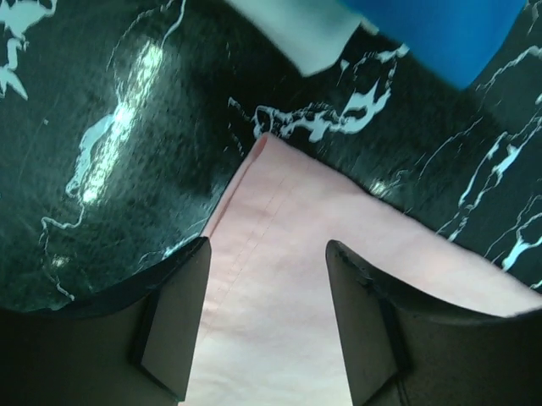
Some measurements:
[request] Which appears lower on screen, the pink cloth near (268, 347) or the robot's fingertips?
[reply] The pink cloth near (268, 347) is lower in the picture.
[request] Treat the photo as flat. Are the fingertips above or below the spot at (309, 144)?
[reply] In the photo, the fingertips are below the spot at (309, 144).
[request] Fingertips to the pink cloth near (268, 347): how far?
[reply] Straight-line range from the fingertips to the pink cloth near (268, 347): 11.1 cm.
